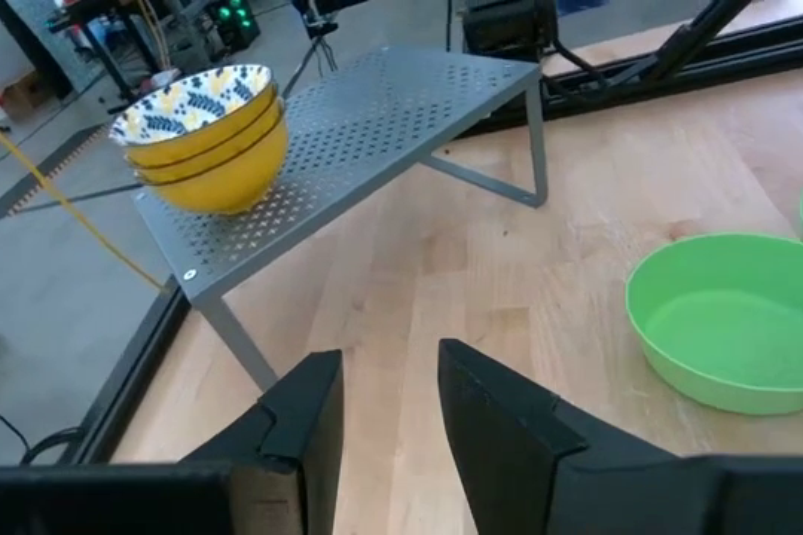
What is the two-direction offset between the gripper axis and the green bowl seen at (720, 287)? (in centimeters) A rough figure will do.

right: 24, then down: 6

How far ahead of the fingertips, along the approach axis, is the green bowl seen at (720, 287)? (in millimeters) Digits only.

200

